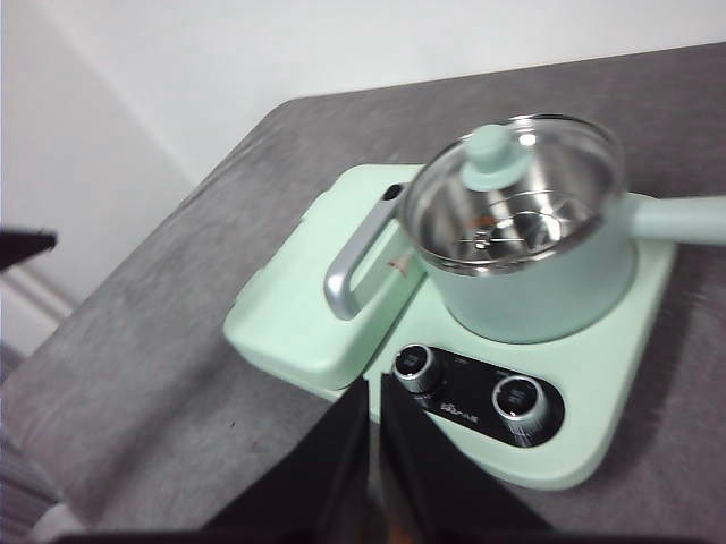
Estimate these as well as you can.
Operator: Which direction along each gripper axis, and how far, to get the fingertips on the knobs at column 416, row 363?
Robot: 3.3 cm right, 13.3 cm down, 22.9 cm forward
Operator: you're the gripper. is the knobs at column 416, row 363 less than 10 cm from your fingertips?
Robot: No
